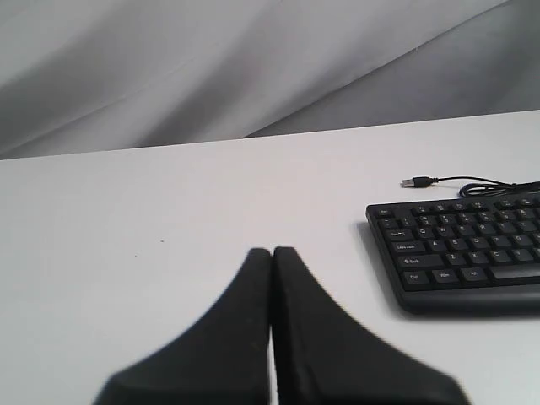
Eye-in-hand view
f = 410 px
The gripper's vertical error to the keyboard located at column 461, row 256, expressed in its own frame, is 12.2 cm down.
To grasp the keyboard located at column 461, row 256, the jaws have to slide right.
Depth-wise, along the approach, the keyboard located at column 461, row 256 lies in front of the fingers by 22.9 cm.
